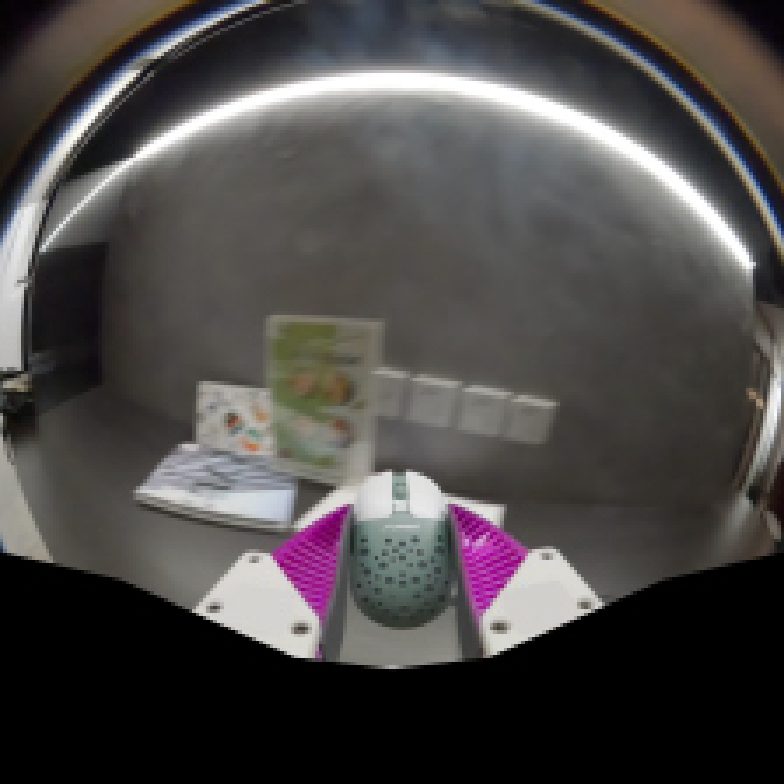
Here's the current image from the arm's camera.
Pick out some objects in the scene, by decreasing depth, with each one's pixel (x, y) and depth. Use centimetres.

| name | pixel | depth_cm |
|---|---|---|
| magazine | [229, 418] | 62.2 |
| white wall socket | [390, 386] | 59.5 |
| white wall socket | [432, 400] | 59.1 |
| white wall socket | [484, 407] | 58.0 |
| white wall socket | [530, 421] | 57.2 |
| magazine | [316, 369] | 53.2 |
| magazine | [194, 481] | 47.2 |

